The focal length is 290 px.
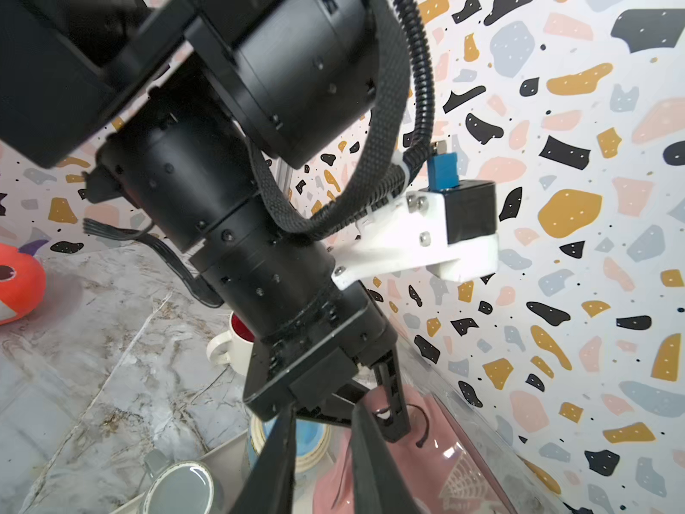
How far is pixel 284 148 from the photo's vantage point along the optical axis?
0.113 meters

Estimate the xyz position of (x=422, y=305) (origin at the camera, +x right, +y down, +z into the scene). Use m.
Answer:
(0.155, 0.089, 0.578)

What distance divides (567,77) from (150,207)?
1.565 ft

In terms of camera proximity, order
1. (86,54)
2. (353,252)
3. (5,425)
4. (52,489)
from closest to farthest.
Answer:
(86,54) → (353,252) → (52,489) → (5,425)

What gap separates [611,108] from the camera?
35.3 centimetres

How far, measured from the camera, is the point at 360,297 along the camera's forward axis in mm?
125

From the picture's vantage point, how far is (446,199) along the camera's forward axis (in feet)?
0.476

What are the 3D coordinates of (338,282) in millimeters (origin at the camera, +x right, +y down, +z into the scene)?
(-2, 11, 139)

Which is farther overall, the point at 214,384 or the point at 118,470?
the point at 214,384

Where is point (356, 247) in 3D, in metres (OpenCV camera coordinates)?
(0.007, -0.005, 0.150)

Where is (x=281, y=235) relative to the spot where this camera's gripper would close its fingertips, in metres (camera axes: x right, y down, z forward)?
(-0.022, -0.059, 0.031)

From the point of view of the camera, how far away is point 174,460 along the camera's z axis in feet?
1.081

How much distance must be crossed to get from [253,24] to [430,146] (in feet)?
0.320

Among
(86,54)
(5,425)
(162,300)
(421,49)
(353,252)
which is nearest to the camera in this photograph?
(86,54)

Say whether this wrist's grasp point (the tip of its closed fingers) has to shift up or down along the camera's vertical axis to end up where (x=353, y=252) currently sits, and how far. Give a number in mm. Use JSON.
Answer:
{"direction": "up", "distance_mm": 53}

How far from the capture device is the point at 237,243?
0.391 feet

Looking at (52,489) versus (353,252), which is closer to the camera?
(353,252)

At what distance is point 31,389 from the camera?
1.096 feet

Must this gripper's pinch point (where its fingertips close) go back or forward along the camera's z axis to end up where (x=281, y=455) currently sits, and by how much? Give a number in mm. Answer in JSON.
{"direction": "back", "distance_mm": 24}

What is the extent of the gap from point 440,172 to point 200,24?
120mm

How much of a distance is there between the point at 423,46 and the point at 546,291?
0.432 meters

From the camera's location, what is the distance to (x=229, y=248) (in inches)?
4.70

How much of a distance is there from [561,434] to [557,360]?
0.110 meters

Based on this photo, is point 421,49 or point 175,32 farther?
point 421,49

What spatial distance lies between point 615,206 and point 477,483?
0.365 meters

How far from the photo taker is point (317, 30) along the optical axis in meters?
0.097

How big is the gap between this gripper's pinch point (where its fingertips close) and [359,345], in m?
0.031
